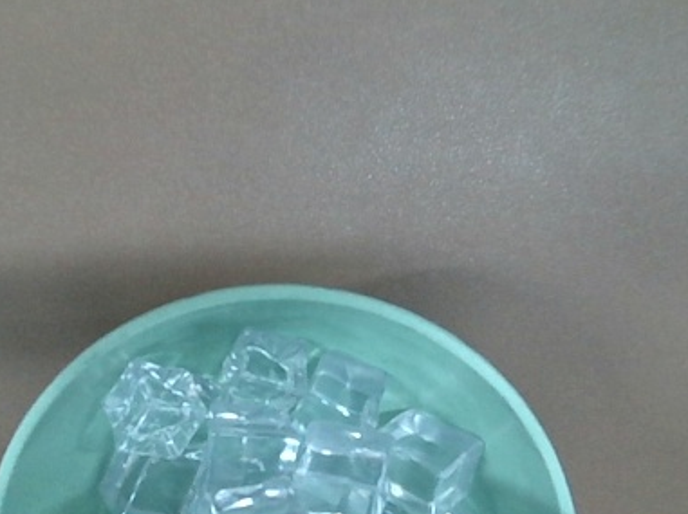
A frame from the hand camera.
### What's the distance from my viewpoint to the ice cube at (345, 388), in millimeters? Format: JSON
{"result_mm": 181}

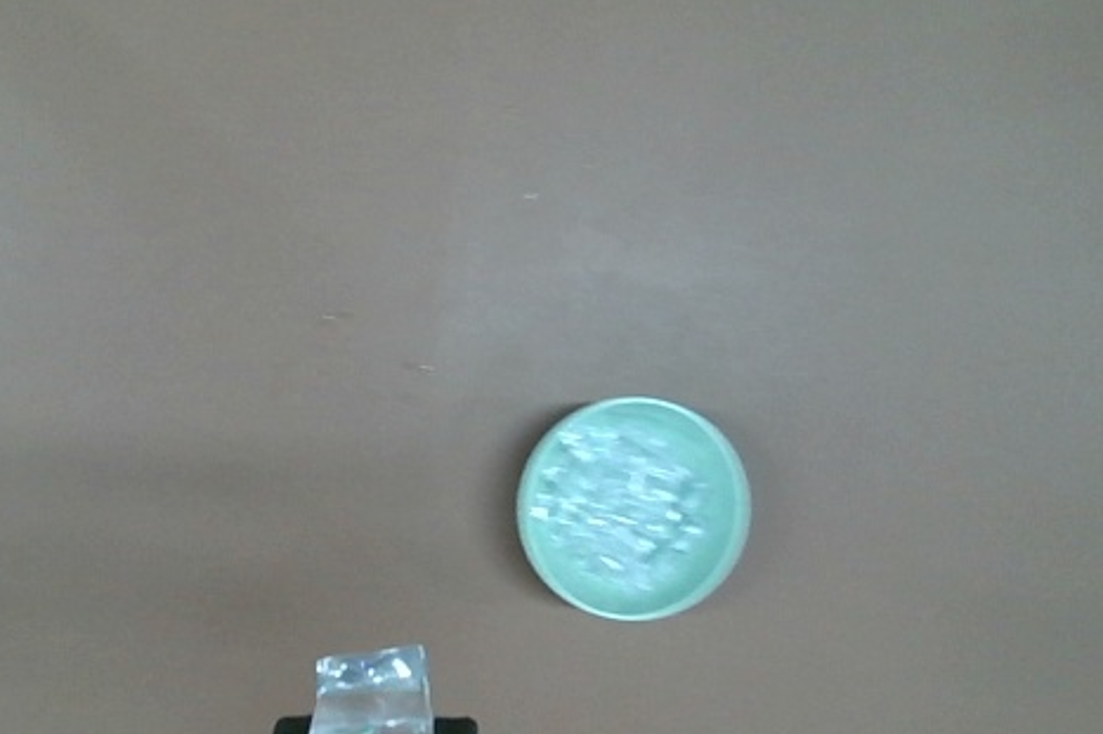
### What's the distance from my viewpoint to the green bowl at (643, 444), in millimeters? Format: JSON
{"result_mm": 572}

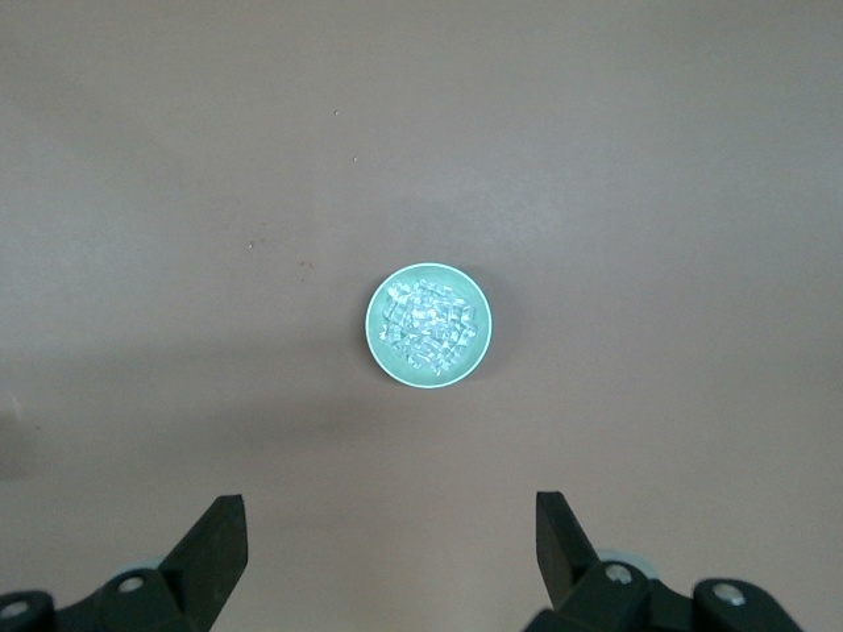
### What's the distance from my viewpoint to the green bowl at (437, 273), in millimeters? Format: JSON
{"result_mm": 558}

